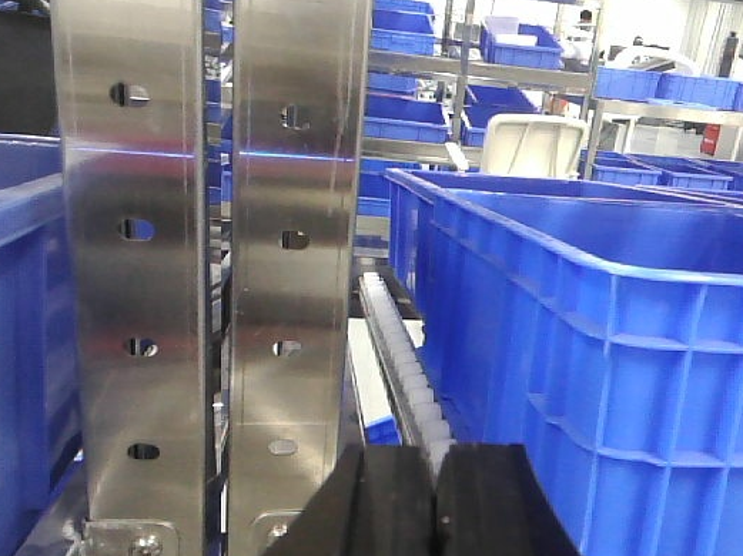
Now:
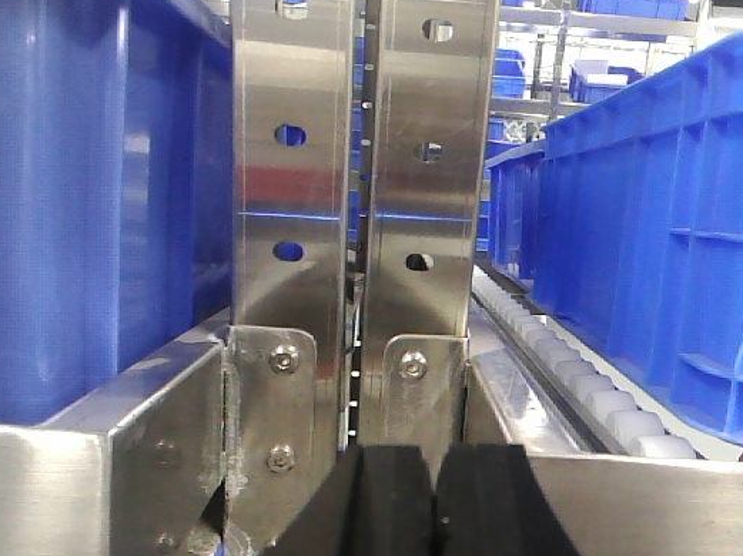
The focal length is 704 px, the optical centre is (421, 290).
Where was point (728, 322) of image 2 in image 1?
[571, 514]
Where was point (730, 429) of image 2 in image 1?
out of view
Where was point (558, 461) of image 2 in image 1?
out of view
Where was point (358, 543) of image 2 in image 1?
on the gripper
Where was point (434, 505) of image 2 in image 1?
on the gripper
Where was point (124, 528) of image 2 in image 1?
out of view
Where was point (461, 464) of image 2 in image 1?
on the gripper
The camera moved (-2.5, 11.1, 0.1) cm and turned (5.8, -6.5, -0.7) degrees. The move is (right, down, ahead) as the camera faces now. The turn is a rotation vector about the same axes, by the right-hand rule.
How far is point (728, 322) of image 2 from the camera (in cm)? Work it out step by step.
Match in image 1: (571, 514)
Lens distortion: small
Corrected for the turn = (571, 514) rotated by (-5.8, 6.5, 0.7) degrees = (661, 607)
Disparity in y = 607 - 322 = 285 px
Pixels from centre = 607 - 290 = 317 px
Depth = (focal length * move down - pixels from centre * move ahead) / disparity = (704 * 11.1 - 317 * 0.1) / 285 = (7814.4 - 31.7) / 285 = 7782.7 / 285 = 27.3 cm
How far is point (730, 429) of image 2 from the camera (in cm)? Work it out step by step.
Match in image 1: out of view, so can't triangulate
Depth by eye ≈ 27.4 cm
